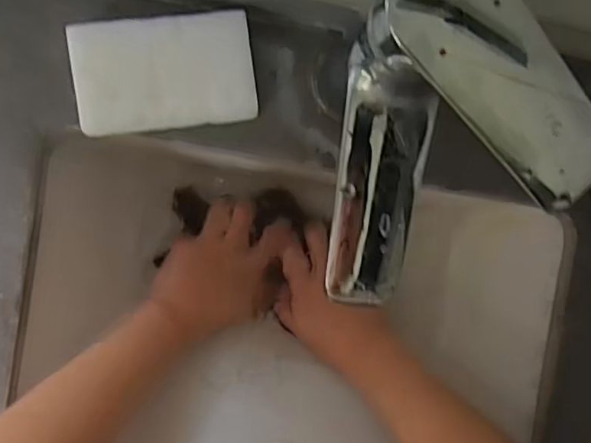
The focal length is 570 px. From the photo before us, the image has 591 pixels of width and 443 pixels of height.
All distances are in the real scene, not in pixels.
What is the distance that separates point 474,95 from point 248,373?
0.320m

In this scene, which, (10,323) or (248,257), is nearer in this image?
(10,323)

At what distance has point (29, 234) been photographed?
0.358 meters

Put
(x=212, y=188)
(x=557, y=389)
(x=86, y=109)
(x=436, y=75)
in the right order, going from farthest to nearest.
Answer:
(x=212, y=188)
(x=557, y=389)
(x=86, y=109)
(x=436, y=75)

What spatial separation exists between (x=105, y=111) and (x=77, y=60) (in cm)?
3.1

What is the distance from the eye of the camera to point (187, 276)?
43.5 cm

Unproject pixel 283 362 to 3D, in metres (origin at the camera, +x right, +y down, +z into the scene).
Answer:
(-0.010, 0.115, 0.460)

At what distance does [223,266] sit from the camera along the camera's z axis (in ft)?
1.449

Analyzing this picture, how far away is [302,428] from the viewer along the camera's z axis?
0.438 metres

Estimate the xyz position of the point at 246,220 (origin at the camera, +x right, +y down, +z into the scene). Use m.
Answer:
(-0.038, 0.000, 0.454)

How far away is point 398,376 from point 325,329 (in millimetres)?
69

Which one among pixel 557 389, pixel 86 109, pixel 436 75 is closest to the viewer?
pixel 436 75

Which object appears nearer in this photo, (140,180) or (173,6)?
(173,6)

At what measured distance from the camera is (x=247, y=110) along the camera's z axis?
354mm

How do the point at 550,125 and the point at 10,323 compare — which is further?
the point at 10,323

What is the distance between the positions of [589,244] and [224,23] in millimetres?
282

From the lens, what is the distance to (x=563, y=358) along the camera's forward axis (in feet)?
1.295

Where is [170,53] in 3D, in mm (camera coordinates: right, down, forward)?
(-72, -98, 342)

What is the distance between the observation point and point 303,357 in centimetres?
46.2

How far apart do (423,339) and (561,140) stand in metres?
0.318

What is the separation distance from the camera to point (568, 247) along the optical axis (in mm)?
396

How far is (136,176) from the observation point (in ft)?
1.512

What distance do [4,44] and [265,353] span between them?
279 millimetres
